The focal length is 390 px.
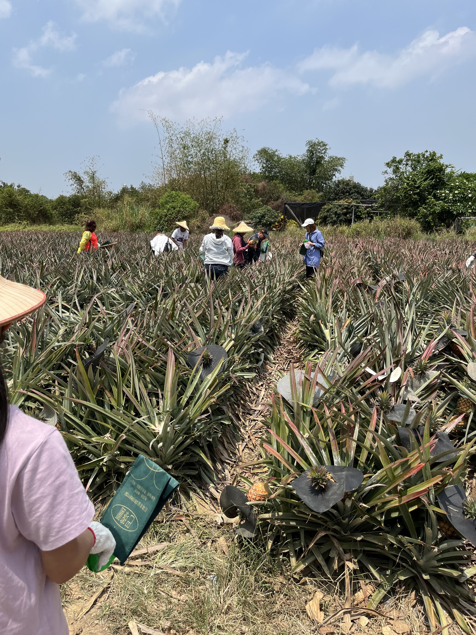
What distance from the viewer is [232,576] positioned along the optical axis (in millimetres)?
1898

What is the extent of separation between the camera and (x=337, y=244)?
11.8 metres

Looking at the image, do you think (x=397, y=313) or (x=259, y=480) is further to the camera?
(x=397, y=313)

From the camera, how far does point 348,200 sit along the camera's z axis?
29891 millimetres

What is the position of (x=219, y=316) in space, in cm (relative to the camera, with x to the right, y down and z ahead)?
(-18, -1, 371)

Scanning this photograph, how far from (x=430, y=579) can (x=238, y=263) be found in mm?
6671

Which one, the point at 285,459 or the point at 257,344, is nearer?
the point at 285,459

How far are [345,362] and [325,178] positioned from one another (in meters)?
64.4

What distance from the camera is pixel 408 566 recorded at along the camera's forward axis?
6.05ft

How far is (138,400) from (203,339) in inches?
35.6

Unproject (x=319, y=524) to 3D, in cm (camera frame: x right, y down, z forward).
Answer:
(42, 107, 202)

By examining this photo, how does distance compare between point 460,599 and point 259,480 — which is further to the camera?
point 259,480

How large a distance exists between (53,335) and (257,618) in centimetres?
266

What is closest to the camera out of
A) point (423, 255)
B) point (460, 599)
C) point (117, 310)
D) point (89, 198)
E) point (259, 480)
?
point (460, 599)

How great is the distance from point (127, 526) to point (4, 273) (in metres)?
5.19

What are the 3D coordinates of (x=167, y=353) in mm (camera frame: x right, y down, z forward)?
(-548, 280, 3061)

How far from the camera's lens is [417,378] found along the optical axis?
2799 millimetres

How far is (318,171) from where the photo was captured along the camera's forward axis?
62375 millimetres

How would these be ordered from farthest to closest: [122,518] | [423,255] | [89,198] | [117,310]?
[89,198] > [423,255] > [117,310] > [122,518]

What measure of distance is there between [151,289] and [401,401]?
3217mm

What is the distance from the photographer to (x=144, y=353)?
321cm

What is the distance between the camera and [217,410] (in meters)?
3.23

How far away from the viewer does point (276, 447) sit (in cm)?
229
